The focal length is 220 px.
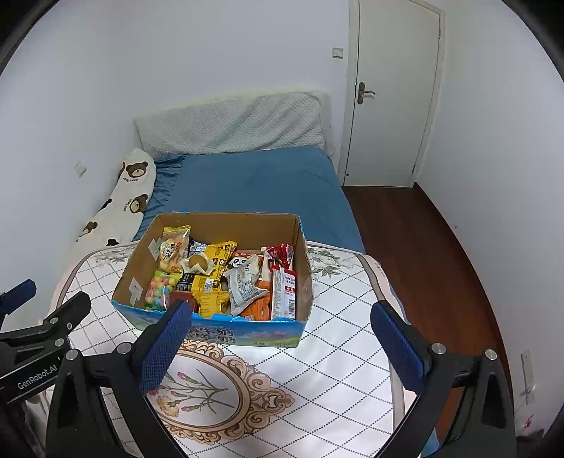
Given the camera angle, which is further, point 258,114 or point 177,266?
point 258,114

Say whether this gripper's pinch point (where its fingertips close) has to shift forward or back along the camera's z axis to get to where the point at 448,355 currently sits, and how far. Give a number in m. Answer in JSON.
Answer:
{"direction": "back", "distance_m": 0.072}

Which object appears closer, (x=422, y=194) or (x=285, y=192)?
(x=285, y=192)

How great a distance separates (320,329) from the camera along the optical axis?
37.5 centimetres

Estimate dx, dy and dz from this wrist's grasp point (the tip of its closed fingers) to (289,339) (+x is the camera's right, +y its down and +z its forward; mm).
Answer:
(11, 124, 193)

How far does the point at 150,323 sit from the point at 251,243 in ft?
0.932

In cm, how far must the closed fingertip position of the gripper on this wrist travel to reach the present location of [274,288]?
25.1

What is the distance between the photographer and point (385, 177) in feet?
6.140

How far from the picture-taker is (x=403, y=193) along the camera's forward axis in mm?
1885

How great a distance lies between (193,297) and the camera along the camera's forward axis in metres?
0.381

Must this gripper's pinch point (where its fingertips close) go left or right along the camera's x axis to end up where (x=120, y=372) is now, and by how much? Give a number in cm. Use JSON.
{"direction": "left", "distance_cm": 5.8}

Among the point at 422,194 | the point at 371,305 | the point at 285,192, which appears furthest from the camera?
the point at 422,194

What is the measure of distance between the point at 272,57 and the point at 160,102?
2.900ft

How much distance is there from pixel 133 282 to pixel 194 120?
1.423 m

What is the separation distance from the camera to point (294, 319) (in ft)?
1.228

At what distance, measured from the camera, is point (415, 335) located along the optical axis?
0.239ft

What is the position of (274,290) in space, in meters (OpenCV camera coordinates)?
(-0.012, 0.091, 0.374)

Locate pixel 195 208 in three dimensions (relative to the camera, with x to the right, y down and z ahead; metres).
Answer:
(-0.466, -0.166, 1.114)

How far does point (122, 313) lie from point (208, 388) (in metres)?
0.198

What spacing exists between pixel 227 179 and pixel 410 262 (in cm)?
134.8

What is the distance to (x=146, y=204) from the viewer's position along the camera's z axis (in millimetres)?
1140

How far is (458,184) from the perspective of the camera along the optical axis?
51.16 inches

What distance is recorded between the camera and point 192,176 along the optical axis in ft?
4.283

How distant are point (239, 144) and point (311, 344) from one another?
1.490 m

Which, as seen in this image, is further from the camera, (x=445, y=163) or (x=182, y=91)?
(x=445, y=163)

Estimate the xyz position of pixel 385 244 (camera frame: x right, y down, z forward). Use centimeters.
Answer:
(74.6, 4.3, 145.9)

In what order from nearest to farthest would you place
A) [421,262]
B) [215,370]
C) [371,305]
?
[215,370] < [371,305] < [421,262]
